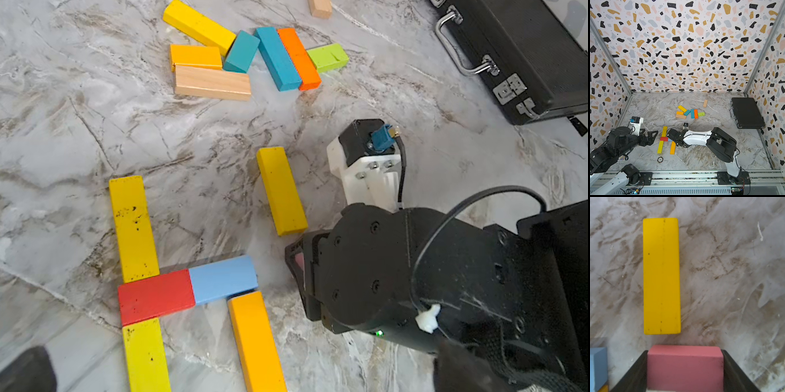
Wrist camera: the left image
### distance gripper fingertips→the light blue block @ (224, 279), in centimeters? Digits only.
25.3

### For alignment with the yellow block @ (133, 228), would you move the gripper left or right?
left

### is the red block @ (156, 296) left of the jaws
yes

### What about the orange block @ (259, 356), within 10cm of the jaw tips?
no

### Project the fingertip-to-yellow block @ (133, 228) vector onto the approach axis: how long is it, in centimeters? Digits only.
20.8

